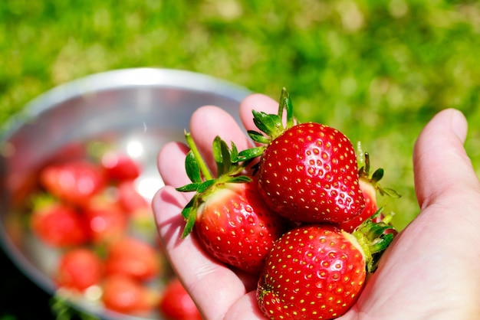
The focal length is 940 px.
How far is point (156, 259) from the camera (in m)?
0.481
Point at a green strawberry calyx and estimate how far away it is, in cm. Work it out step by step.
Pixel: (207, 177)
Opposite edges: (182, 237), (232, 142)
Size in pixels = sqrt((232 - 182)^2 + (237 - 142)^2) = 107 px
Actual size ≈ 3.9 cm
Distance = focal length * actual size / size in pixels = 940 * 3.9 / 107 = 34.3 cm
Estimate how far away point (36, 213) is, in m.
0.488
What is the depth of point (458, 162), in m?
0.346
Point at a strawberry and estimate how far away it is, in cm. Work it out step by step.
Pixel: (228, 210)
Opposite edges: (186, 133), (258, 271)
Size in pixels = sqrt((258 - 186)^2 + (271 - 133)^2) = 156 px
Actual size ≈ 5.6 cm
Distance = focal length * actual size / size in pixels = 940 * 5.6 / 156 = 33.7 cm
